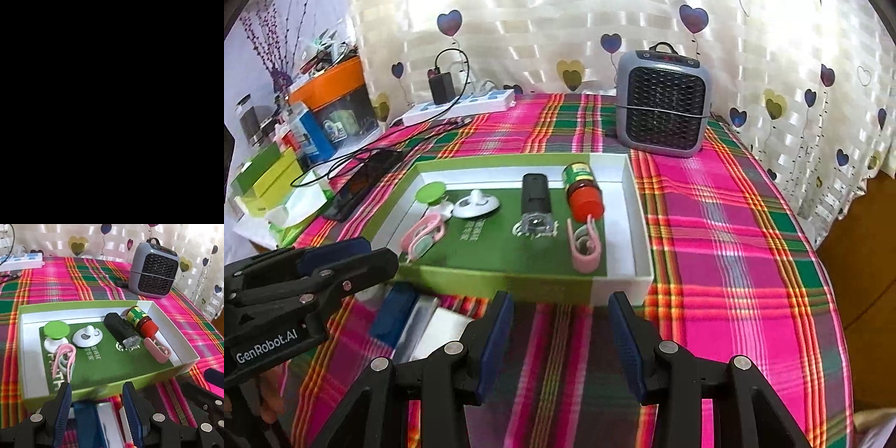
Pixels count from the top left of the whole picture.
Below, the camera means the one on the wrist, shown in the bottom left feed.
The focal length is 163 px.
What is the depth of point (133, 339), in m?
0.228
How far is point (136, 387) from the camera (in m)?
0.186
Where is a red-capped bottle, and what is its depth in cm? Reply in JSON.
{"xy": [141, 321], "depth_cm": 25.2}
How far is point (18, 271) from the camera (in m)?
0.367
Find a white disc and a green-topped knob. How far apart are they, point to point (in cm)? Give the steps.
White disc: pixel (87, 336), depth ≈ 21.6 cm
Green-topped knob: pixel (55, 331), depth ≈ 19.5 cm
Gap across the image ≈ 3.9 cm
Depth gap = 21.6 - 19.5 = 2.1 cm
Total distance = √(gap across the image² + depth gap²) = √(3.9² + 2.1²) = 4.4 cm
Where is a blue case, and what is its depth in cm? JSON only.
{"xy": [87, 427], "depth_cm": 14.2}
